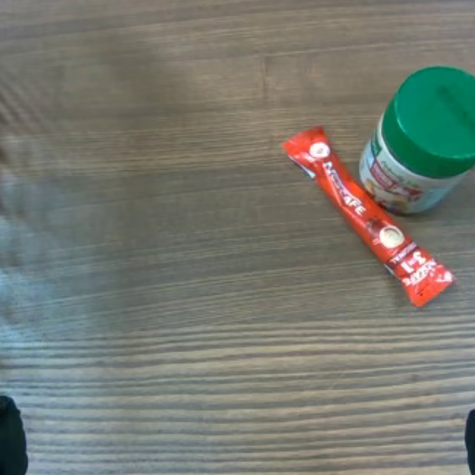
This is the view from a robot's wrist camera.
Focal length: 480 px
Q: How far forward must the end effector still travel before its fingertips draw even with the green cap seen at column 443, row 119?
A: around 8.6 inches
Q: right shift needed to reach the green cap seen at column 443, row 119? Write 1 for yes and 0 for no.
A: 1
